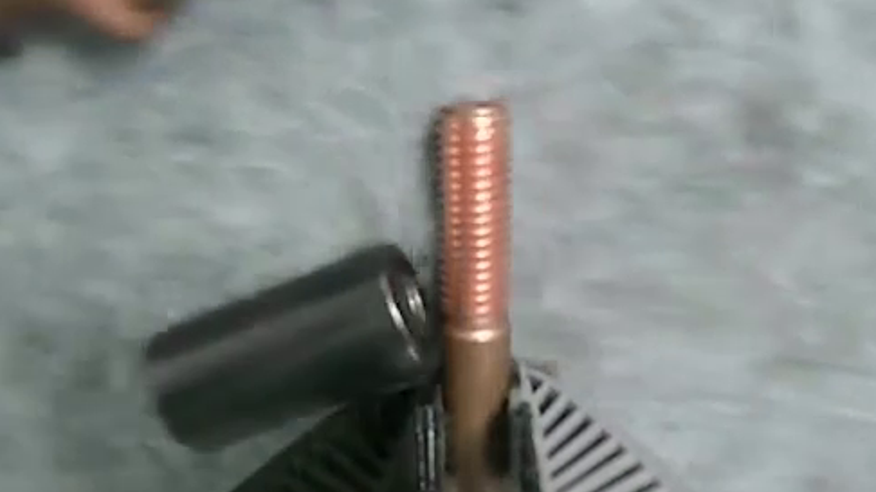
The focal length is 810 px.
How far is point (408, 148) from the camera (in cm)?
10.5
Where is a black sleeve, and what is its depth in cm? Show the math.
Pixel: (289, 346)
Edges: (160, 392), (428, 303)
Size in the image = √((428 − 160)² + (392 − 303)²) = 282 px
Real size ≈ 4.1 cm
Depth = focal length × real size ÷ size in the image = 810 × 4.1 ÷ 282 = 11.8 cm
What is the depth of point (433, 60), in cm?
10.0
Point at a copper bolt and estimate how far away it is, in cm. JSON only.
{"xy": [471, 265], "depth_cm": 10.9}
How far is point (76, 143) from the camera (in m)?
0.106
